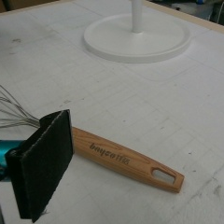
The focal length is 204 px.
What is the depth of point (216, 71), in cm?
31.1
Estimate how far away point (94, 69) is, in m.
0.321
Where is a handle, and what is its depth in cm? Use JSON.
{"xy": [126, 158], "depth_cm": 17.9}
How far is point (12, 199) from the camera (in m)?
0.174
